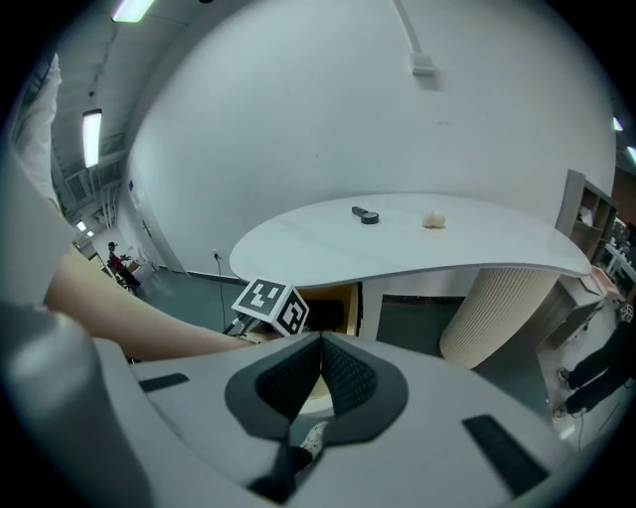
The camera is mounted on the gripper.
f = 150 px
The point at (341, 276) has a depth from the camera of 9.1 inches.
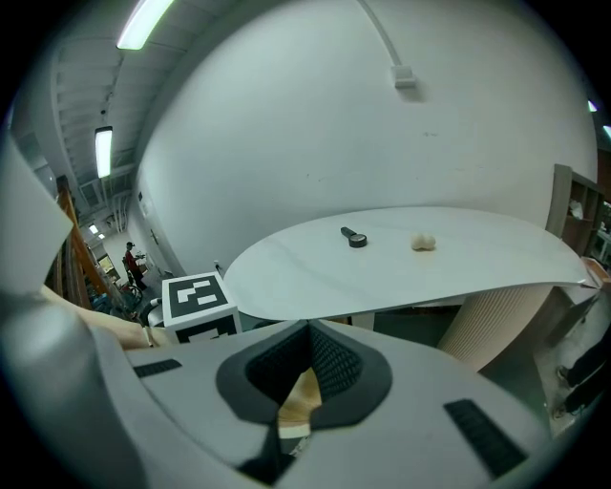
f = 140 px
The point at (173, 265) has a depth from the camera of 84.5 inches.
